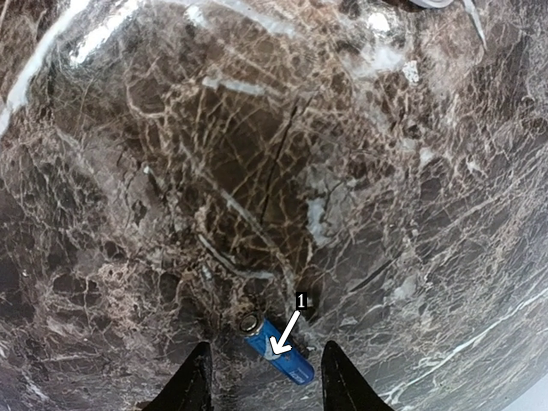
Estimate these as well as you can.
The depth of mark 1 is 3.6 inches.
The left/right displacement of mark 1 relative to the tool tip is 0.1 inches to the right.
